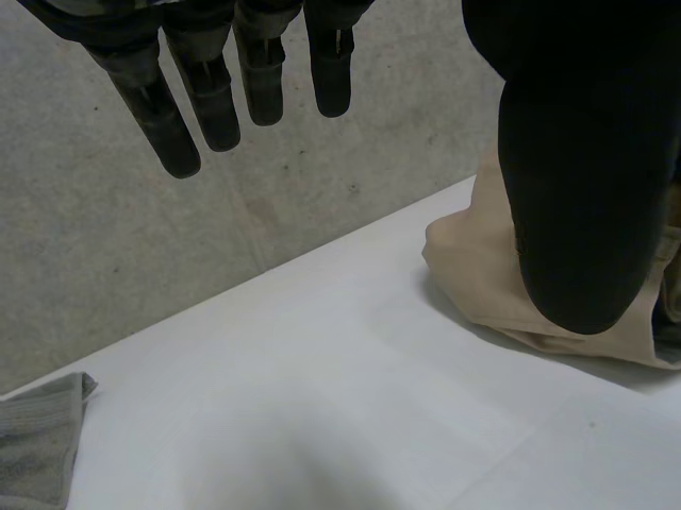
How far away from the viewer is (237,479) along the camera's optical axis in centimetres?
28.2

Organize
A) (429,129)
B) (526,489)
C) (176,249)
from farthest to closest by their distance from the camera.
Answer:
(429,129) → (176,249) → (526,489)

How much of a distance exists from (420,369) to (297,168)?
48.5cm

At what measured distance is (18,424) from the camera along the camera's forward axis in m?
0.389

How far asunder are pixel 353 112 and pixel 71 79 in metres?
0.435

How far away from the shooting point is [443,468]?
0.242m

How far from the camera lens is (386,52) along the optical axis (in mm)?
771

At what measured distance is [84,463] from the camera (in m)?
0.351

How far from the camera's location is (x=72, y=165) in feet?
1.873

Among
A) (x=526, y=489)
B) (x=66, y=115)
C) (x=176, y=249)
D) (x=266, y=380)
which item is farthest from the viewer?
(x=176, y=249)

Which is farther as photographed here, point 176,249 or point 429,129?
point 429,129

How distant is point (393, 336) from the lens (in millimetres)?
388

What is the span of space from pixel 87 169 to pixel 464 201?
1.949ft

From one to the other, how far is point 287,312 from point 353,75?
1.529 ft

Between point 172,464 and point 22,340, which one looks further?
point 22,340

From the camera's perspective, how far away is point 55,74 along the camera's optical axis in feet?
1.793

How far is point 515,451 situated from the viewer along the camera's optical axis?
0.782 feet

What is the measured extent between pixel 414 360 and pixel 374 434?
0.080 metres

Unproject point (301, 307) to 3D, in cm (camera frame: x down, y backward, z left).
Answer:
(6.1, -52.1, 5.0)

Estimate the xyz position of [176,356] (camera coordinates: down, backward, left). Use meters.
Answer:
(0.118, -0.501, 0.199)

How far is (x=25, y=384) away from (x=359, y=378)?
52.1cm

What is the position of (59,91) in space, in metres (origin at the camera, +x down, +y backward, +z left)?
(-0.223, -0.551, 0.376)

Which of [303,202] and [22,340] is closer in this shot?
[22,340]
